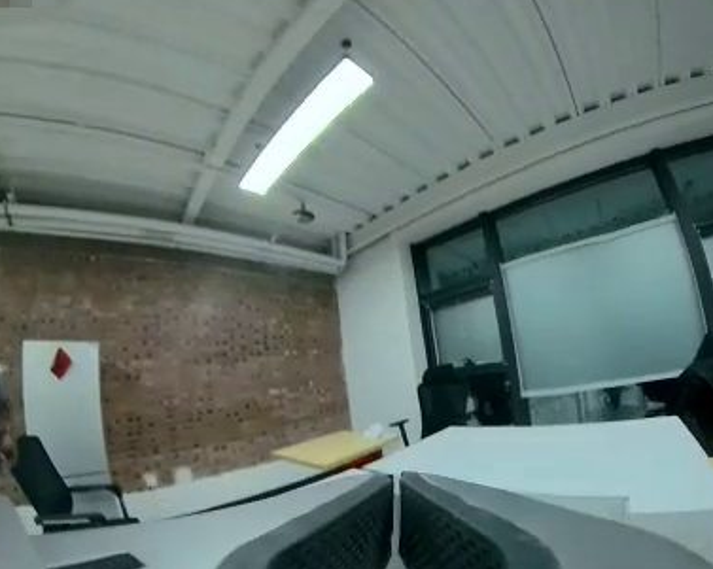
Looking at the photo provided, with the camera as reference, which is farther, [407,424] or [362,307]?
[362,307]

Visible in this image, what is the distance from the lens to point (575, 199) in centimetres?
227.0

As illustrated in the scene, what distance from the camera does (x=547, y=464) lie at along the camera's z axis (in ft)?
0.909

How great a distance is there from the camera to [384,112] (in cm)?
203.5

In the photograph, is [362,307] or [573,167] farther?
[362,307]

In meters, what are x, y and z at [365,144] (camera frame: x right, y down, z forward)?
(0.061, -1.180, 2.363)

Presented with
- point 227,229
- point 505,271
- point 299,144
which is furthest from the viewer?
point 227,229

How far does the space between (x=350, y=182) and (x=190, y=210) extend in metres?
1.535

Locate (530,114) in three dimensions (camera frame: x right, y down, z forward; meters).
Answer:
(1.347, -1.441, 1.966)

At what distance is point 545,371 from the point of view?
7.255 ft

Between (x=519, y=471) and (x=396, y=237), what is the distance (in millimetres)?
3218

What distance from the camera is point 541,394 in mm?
2190

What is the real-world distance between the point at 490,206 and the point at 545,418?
2.200 meters

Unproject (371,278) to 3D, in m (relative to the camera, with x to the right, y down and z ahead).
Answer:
(0.184, -0.074, 3.586)

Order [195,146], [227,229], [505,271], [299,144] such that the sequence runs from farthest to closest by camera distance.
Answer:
[227,229] → [505,271] → [195,146] → [299,144]

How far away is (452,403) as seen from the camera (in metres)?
2.275

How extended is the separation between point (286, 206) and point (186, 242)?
3.553 feet

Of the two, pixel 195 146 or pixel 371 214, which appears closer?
pixel 195 146

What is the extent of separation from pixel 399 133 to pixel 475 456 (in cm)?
241.5

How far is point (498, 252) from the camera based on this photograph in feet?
9.053

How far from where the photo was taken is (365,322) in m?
3.560

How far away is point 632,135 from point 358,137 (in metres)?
2.232

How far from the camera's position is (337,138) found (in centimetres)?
227.7
